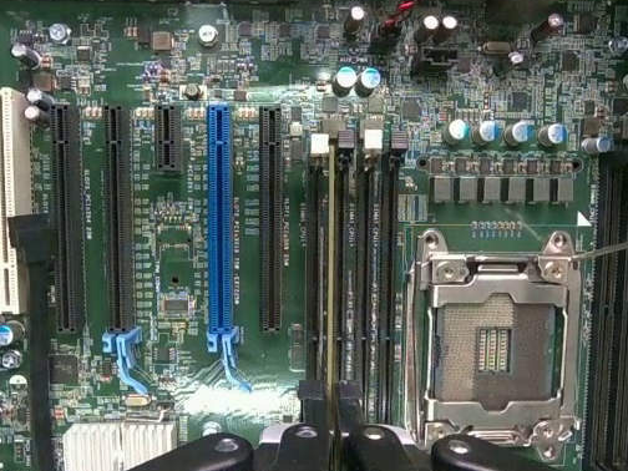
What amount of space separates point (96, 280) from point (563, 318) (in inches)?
7.86

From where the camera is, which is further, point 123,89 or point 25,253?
point 123,89

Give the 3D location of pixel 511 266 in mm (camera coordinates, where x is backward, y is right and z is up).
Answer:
(-210, 84, -13)

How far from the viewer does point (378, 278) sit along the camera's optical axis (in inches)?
8.15

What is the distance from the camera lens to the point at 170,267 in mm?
202

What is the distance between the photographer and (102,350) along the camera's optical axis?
188 mm

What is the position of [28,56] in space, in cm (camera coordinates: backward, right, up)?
(-18.5, -11.0, 6.9)

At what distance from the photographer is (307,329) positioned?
0.677 ft

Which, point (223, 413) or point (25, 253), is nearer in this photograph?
point (25, 253)

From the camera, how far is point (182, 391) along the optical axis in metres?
0.20

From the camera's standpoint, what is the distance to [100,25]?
0.639 feet

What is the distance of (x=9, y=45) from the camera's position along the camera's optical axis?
192mm

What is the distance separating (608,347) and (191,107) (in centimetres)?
20.6

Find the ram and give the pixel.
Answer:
[332,279]

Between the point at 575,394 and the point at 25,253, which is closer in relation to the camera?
the point at 25,253

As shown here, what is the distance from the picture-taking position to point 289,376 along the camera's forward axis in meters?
0.21

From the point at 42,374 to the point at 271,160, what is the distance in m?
0.13

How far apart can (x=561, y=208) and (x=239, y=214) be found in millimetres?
137
